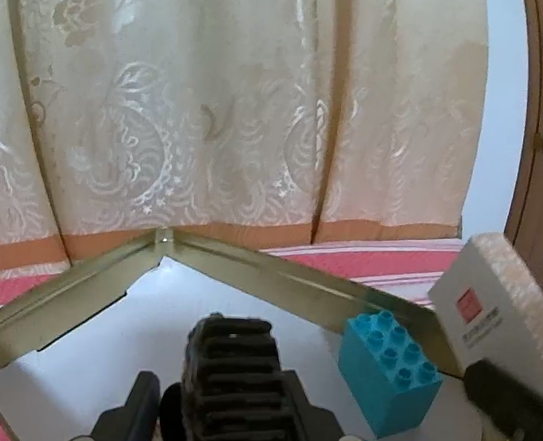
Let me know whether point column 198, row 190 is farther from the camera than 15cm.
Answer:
Yes.
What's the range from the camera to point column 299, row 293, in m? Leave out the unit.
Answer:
0.246
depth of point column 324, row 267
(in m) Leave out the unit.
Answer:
0.357
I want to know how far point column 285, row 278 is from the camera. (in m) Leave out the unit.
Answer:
0.249
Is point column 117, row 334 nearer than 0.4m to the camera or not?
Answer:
Yes.
